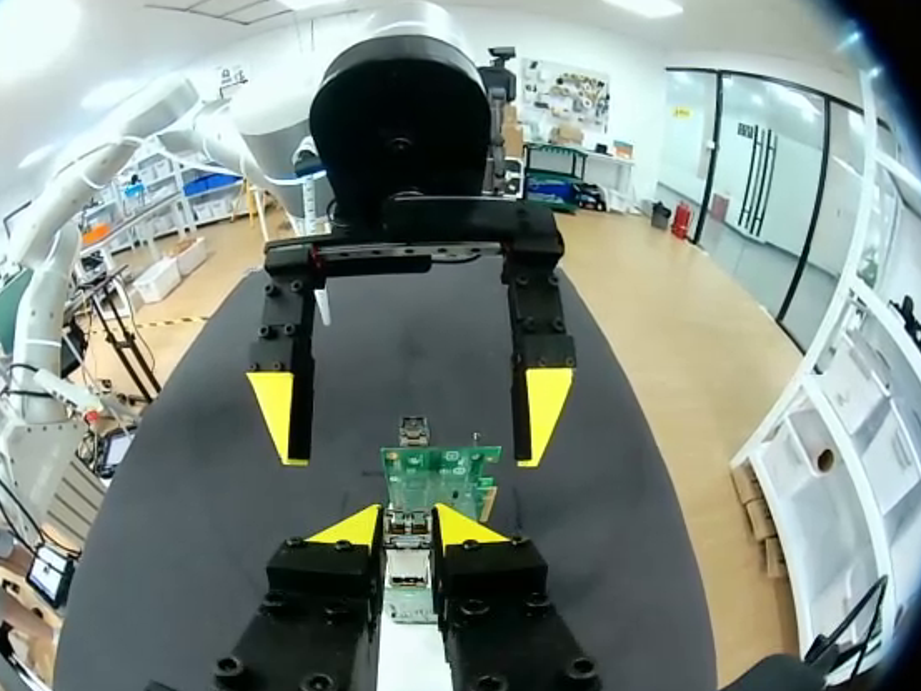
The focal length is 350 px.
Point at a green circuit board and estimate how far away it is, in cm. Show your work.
Position in the image: (427, 477)
Opposite edges: (387, 483), (493, 483)
Size in the image = 493 - 387 = 106 px
True size ≈ 6.5 cm
Distance from the camera = focal length · true size / size in the image = 350 · 6.5 / 106 = 21.5 cm
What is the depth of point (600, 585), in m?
0.239
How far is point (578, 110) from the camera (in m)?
2.883
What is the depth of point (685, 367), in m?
1.488
